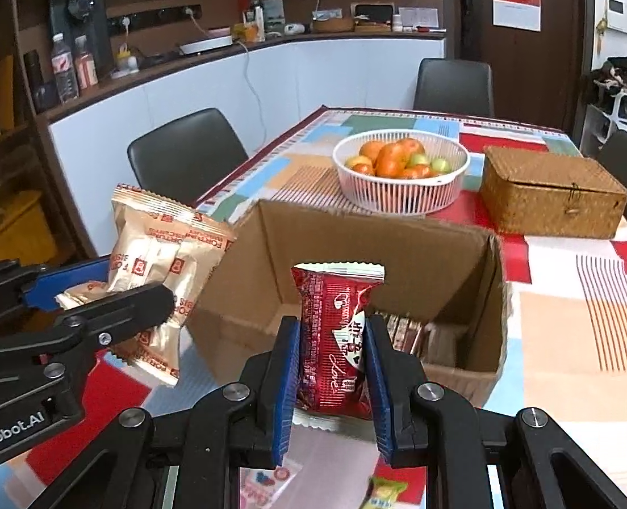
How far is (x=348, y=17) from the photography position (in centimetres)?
179.9

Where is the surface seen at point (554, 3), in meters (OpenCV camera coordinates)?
(1.490, -1.547, 1.364)

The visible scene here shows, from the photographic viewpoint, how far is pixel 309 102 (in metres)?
2.000

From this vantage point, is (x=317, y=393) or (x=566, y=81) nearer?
(x=317, y=393)

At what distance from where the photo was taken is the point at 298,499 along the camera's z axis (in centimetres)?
24.2

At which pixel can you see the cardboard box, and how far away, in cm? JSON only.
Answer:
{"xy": [441, 249], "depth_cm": 29.0}

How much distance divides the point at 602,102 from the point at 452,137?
151.0 cm

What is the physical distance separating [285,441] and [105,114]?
112.0 cm

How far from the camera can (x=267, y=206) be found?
0.338m

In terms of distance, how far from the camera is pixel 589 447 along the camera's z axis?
21.7 centimetres

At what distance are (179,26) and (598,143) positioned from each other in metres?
2.465

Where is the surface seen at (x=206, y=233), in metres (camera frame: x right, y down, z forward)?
(-0.048, -0.009, 0.153)

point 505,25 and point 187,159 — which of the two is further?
point 505,25

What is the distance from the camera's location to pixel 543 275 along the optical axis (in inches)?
16.14

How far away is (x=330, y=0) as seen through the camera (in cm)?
178.0

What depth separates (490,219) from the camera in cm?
53.0

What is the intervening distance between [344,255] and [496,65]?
87.68 inches
